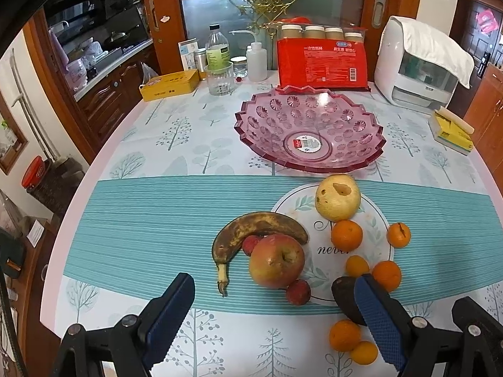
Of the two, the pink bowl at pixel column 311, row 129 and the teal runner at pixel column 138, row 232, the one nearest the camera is the teal runner.
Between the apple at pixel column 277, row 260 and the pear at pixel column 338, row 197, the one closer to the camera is the apple.
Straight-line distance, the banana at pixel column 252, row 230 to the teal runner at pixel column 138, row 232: 8 inches.
